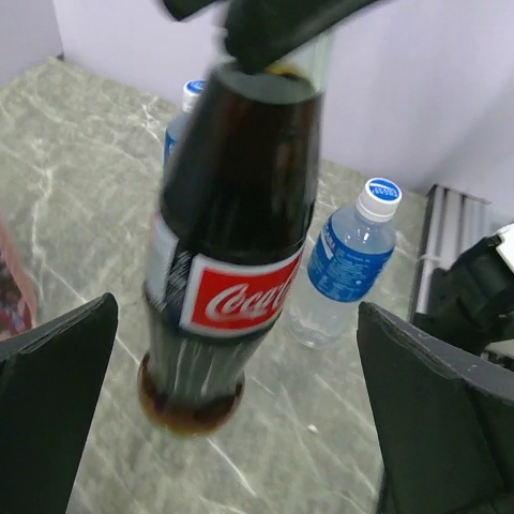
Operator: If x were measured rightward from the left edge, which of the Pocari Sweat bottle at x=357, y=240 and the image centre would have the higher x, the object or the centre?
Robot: the object
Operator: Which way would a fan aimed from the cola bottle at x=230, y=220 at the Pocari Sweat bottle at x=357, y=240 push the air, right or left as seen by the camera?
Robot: right
